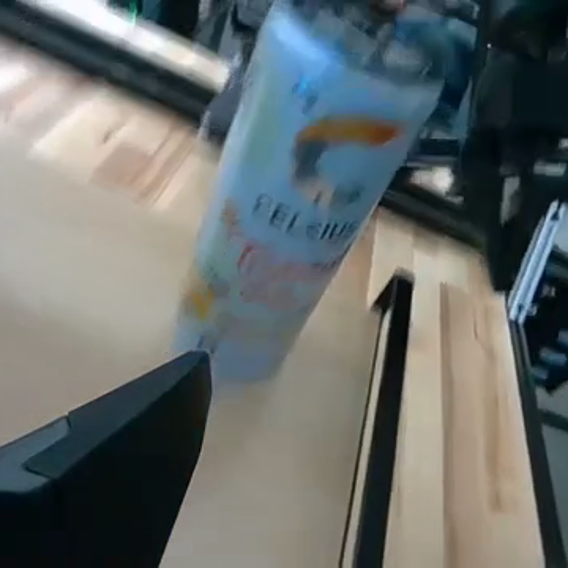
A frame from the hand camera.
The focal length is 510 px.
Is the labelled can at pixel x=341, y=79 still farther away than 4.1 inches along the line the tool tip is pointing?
no
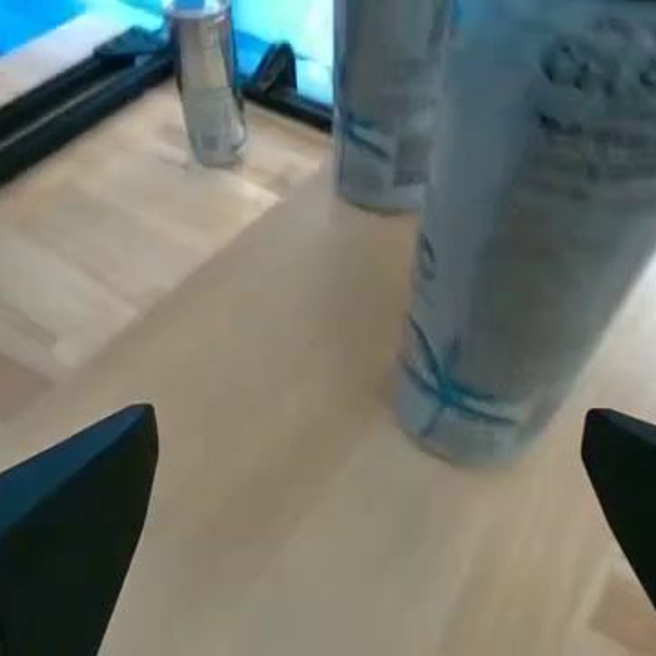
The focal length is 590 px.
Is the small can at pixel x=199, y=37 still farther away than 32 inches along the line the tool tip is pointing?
no
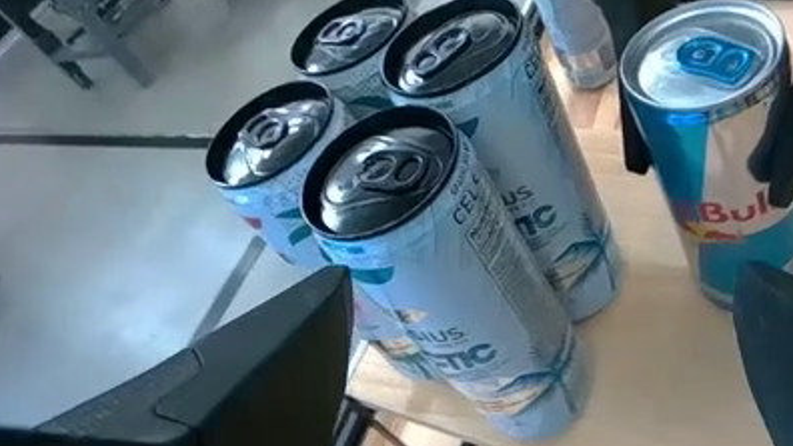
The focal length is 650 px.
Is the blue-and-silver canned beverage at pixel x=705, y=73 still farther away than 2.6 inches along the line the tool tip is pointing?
yes
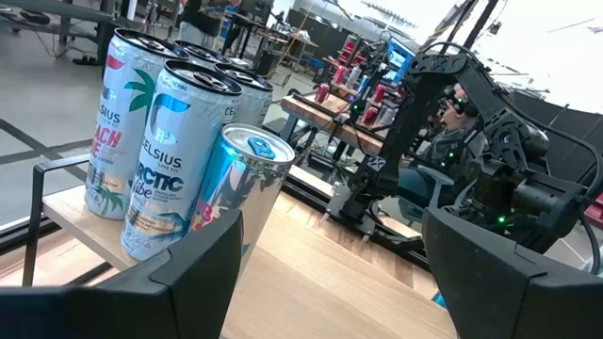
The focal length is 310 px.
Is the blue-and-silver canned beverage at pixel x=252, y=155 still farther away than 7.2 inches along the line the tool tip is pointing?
no
